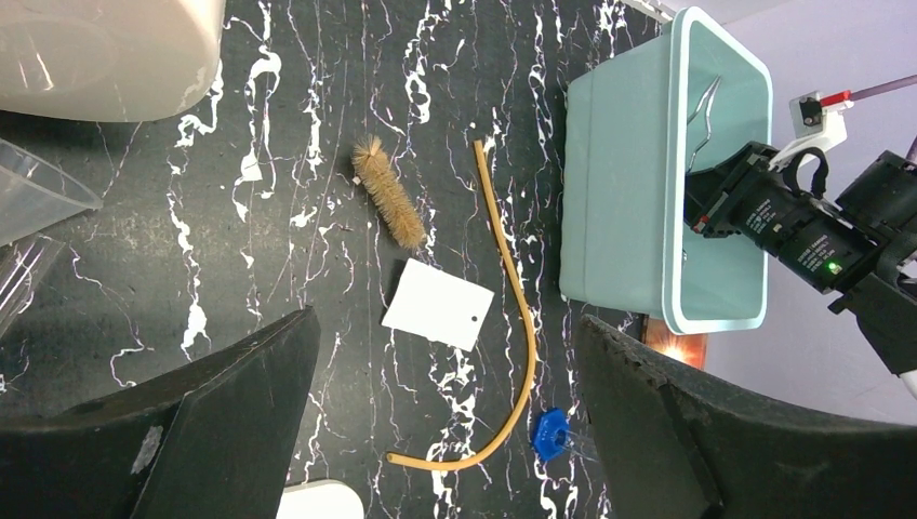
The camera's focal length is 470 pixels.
moving the gripper 3 centimeters forward: do the fingertips end up past the tan rubber tube at pixel (396,458)?
nope

Which direction should the gripper move sideways to line up with the brush at pixel (371,159)?
left

Can you tell if your hand is to the left of the tan rubber tube at pixel (396,458)?
nope

Answer up or down. In the frame, which way is the brush at pixel (371,159) from the tan rubber tube at pixel (396,458)?
up

